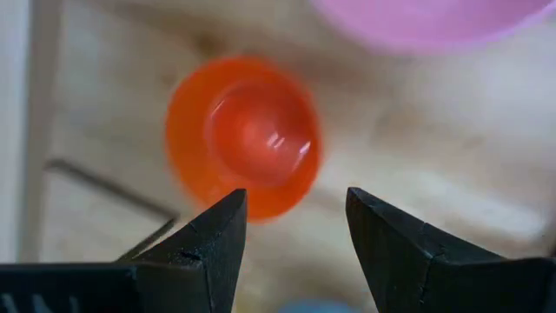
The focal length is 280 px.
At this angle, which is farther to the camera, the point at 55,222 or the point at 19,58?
the point at 55,222

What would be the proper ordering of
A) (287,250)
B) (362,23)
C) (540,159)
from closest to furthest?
(362,23), (540,159), (287,250)

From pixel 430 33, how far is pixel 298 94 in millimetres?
102

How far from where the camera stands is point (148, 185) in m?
0.29

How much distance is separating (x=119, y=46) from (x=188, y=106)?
3.94 inches

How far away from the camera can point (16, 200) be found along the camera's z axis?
0.34m

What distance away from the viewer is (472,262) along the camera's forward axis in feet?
0.19

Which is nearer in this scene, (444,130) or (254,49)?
(444,130)

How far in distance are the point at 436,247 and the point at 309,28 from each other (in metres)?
0.20

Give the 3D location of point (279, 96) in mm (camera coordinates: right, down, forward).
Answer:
(2, -50, 236)

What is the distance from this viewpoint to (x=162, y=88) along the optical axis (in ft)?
0.87

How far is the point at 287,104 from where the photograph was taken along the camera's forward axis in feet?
0.77

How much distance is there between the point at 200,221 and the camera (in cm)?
7.6

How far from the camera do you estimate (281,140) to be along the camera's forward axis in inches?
9.59

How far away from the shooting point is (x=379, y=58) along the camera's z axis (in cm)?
21.5

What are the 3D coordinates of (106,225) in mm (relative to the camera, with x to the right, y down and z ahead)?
(-191, 78, 316)
